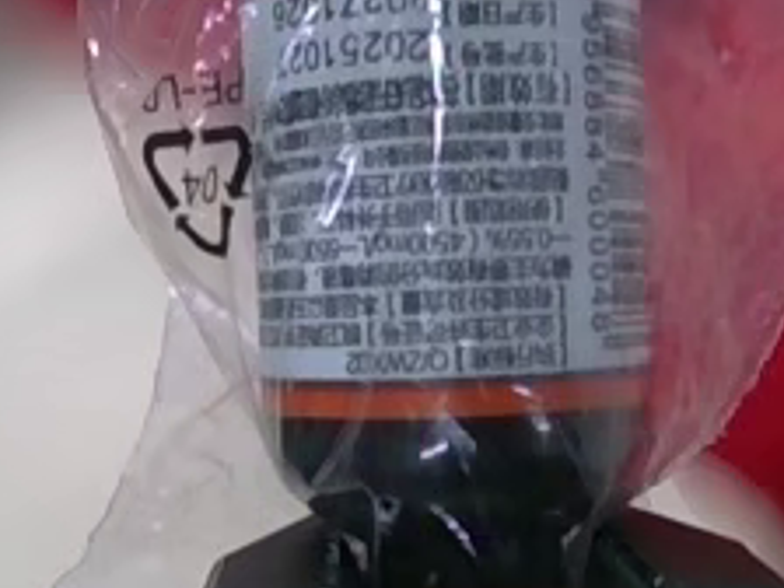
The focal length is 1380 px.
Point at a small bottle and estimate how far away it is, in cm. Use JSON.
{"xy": [442, 29], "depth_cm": 9.1}
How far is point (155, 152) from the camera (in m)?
0.11
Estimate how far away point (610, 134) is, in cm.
9.2
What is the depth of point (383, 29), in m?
0.09
